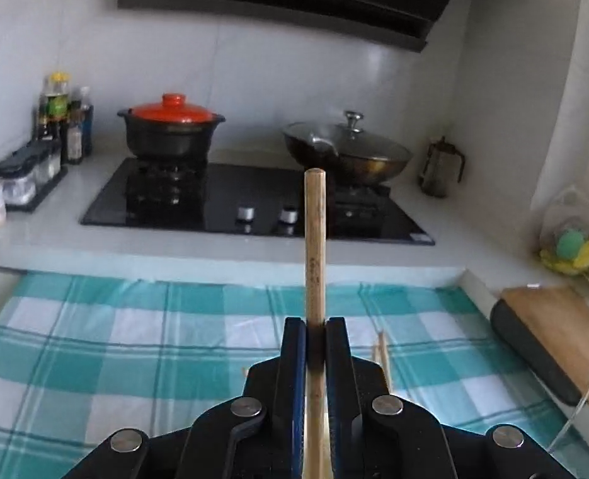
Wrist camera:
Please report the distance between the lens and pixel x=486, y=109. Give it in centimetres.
about 100.6 centimetres
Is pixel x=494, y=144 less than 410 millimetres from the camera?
no
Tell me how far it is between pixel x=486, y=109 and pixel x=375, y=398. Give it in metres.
about 1.151 metres
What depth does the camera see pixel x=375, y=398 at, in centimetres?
about 8.3 centimetres
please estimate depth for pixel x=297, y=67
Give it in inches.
about 41.9 inches
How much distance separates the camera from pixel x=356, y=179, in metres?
about 0.847 metres
